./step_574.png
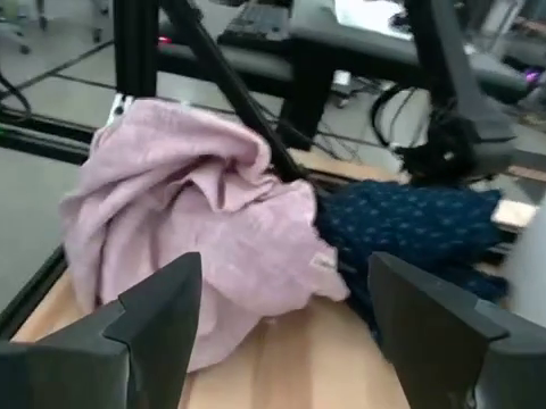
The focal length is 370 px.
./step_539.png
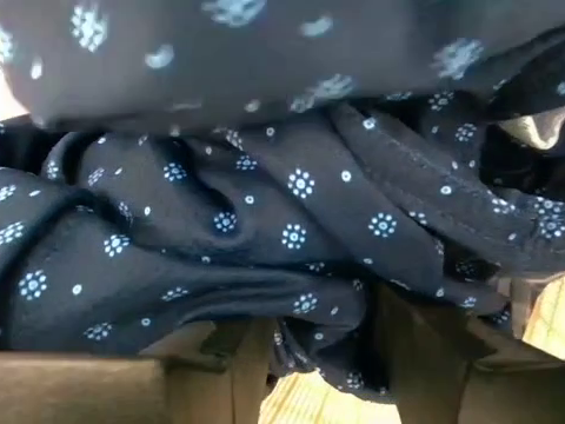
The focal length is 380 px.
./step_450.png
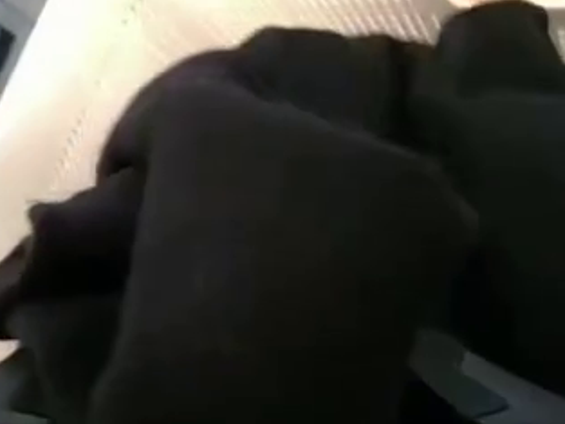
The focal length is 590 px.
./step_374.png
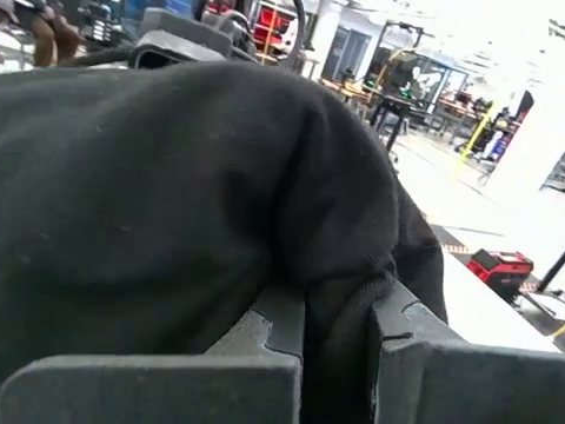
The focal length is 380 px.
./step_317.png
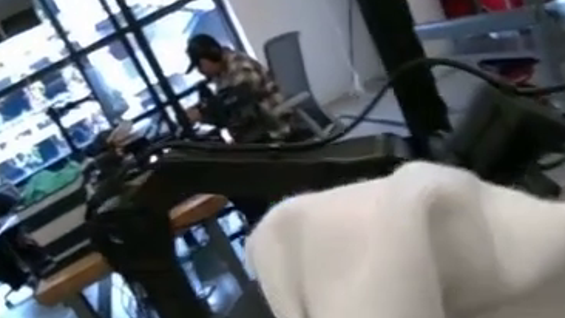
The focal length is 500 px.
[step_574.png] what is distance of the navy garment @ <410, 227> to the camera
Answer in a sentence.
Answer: Seen from the camera, the navy garment @ <410, 227> lies at a depth of 33.0 centimetres.
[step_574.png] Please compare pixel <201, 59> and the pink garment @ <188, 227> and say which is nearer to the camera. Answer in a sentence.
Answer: Of pixel <201, 59> and the pink garment @ <188, 227>, the camera is closer to the pink garment @ <188, 227>.
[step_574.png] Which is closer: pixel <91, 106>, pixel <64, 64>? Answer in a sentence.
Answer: Of pixel <91, 106> and pixel <64, 64>, the one in front from the camera's view is pixel <91, 106>.
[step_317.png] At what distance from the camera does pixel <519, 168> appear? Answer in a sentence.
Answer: Relative to the camera, pixel <519, 168> sits at a depth of 40.3 centimetres.
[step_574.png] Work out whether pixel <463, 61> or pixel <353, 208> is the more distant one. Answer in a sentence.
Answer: Out of pixel <463, 61> and pixel <353, 208>, the one further from the camera is pixel <463, 61>.
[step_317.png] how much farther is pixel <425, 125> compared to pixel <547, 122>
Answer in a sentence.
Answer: The front-to-back separation from pixel <547, 122> back to pixel <425, 125> is 10.9 centimetres.
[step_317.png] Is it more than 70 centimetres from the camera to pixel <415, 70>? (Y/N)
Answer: N
